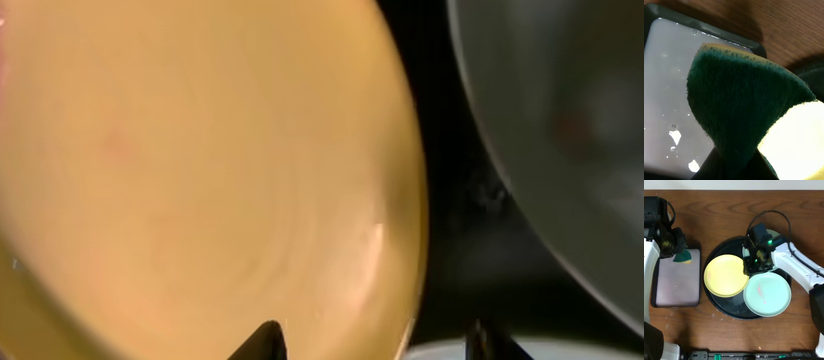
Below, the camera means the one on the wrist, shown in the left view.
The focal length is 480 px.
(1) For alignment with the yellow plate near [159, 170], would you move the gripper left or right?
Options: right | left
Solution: left
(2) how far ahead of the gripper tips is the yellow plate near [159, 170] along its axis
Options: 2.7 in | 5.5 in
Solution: 2.7 in
